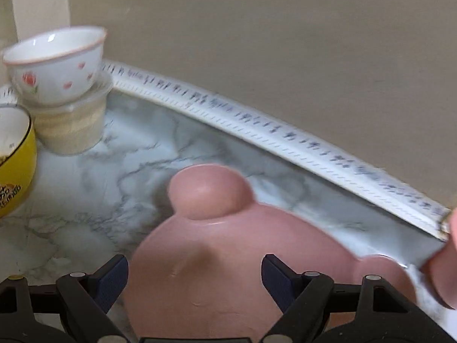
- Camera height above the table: 20.5 cm.
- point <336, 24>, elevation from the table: 17.6 cm.
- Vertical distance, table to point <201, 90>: 7.4 cm.
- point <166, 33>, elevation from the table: 12.6 cm.
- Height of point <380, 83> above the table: 14.6 cm.
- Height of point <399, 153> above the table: 9.7 cm.
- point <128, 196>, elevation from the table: 0.0 cm.
